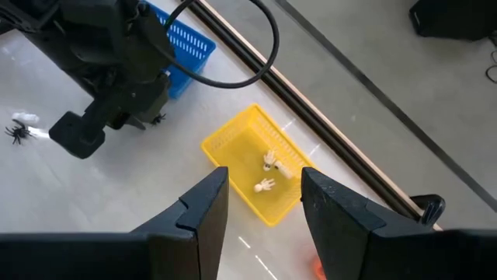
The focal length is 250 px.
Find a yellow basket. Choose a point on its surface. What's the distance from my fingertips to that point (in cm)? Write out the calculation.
Where the fingertips would meet: at (271, 182), depth ≈ 10.9 cm
Yellow basket: at (260, 175), depth ≈ 41.1 cm
Forward = object depth − fingertip depth = 41.1 − 10.9 = 30.2 cm
Right of the fingertips ≈ 1.2 cm
Down from the fingertips ≈ 4.1 cm
Total distance = √(forward² + right² + down²) = √(30.2² + 1.2² + 4.1²) = 30.5 cm
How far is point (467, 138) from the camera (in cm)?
170.1
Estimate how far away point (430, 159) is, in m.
1.57
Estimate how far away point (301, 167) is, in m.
0.40
